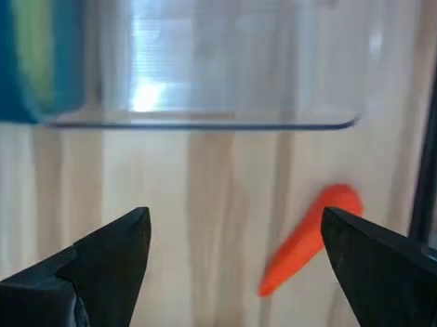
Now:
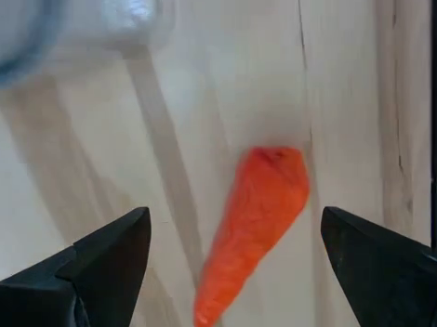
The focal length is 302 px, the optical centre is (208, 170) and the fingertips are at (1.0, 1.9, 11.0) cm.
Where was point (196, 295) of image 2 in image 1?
[263, 273]
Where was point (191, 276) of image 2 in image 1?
[264, 259]
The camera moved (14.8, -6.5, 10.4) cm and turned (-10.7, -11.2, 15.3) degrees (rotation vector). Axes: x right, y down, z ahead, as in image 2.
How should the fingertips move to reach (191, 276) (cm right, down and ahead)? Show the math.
In image 1: (264, 259)
Lens distortion: small
Corrected for the turn = (264, 259) rotated by (10.7, 11.2, -15.3) degrees = (340, 178)
Shift in x = 340 − 191 = 149 px
Pixels from centre = 340 − 208 = 132 px
Depth = (focal length × move right − pixels from centre × move ahead) ÷ shift = (302 × 14.8 − 132 × 10.4) ÷ 149 = (4469.6 − 1372.8) ÷ 149 = 3096.8 ÷ 149 = 20.8 cm
Right of the camera = (x − centre x) × depth ÷ focal length = (191 − 208) × 20.8 ÷ 302 = -1.2 cm
Down from the camera = (y − centre y) × depth ÷ focal length = (276 − 170) × 20.8 ÷ 302 = 7.3 cm
From the fingertips = (right, down, depth) − fingertips = (-1.2, 7.3, 20.8) − (1.0, 1.9, 11.0) = (-2.2, 5.4, 9.8) cm
Between the fingers? no
